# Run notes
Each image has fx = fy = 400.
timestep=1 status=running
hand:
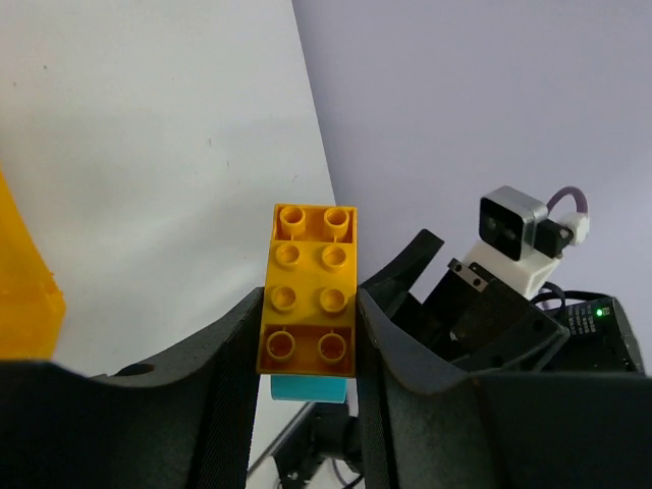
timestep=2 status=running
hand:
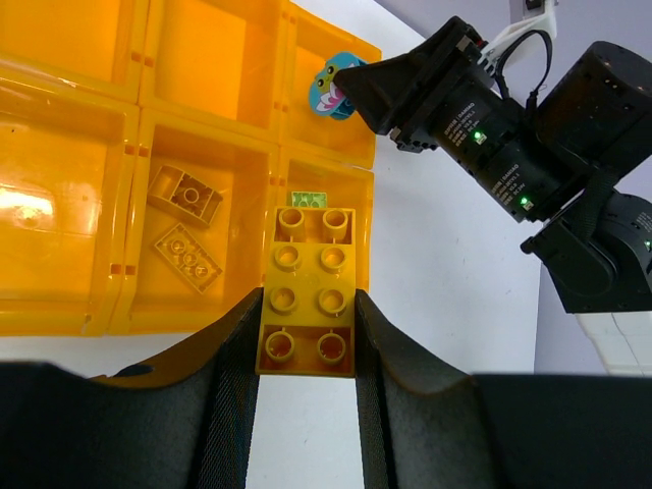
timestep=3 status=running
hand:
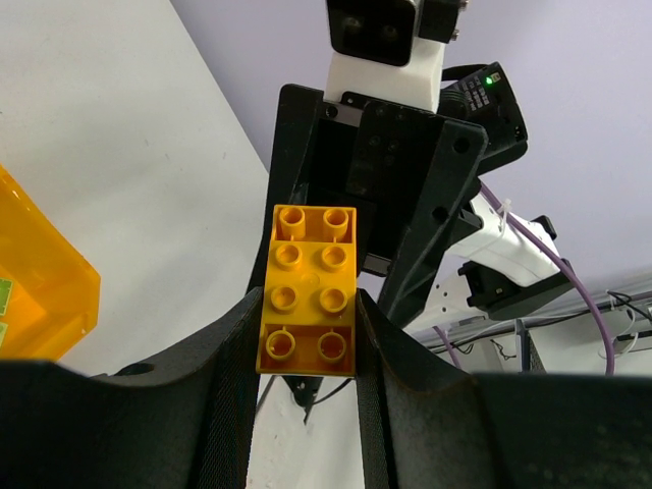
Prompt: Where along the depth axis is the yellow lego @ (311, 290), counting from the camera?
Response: 134 mm

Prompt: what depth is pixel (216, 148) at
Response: 730 mm

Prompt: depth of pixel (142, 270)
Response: 491 mm

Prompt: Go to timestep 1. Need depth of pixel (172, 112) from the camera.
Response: 442 mm

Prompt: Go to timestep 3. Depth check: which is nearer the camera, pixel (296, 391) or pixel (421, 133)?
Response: Pixel (421, 133)

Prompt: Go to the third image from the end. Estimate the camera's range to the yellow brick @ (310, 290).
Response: 136 mm

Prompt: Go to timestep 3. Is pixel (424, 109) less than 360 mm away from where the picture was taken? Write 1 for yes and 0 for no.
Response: 1

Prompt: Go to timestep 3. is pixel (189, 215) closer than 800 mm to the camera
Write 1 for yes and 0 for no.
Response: 1

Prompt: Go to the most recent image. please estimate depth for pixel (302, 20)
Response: 754 mm

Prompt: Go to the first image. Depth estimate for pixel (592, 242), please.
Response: 625 mm

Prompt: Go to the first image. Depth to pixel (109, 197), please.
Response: 369 mm

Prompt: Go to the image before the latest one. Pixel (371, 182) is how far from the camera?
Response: 436 mm

